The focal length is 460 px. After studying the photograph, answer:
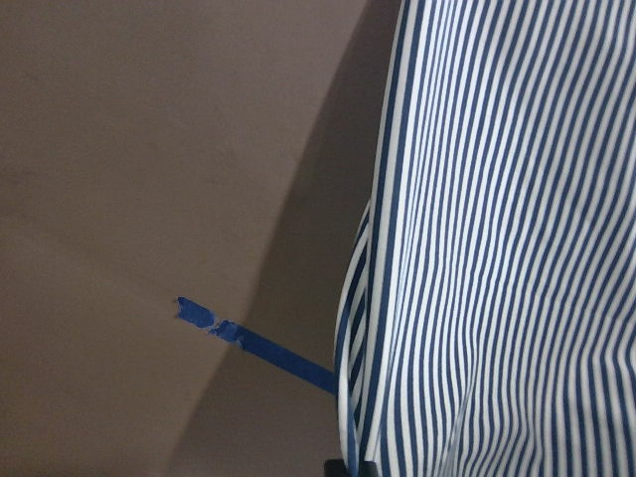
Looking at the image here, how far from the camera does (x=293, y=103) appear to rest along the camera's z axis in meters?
0.224

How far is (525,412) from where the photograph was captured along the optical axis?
0.715 ft

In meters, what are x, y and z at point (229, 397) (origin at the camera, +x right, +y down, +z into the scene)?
(-0.045, 0.078, 0.231)

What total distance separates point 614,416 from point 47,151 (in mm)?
292

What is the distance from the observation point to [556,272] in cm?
22.3

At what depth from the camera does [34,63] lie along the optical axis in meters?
0.213

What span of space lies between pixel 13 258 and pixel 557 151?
26.5 centimetres

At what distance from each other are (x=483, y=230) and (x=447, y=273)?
28mm

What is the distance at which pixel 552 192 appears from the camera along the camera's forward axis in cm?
22.3

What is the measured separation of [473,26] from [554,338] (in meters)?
0.152

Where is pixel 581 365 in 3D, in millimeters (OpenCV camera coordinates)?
(126, 60, 221)

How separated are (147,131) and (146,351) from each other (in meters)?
0.106

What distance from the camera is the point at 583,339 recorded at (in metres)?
0.223

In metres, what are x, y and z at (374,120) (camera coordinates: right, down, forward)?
(0.027, -0.059, 0.228)

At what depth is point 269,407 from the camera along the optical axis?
9.17 inches

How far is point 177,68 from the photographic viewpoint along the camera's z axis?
0.716 feet

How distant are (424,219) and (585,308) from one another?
94mm

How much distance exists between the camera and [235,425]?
0.762 feet
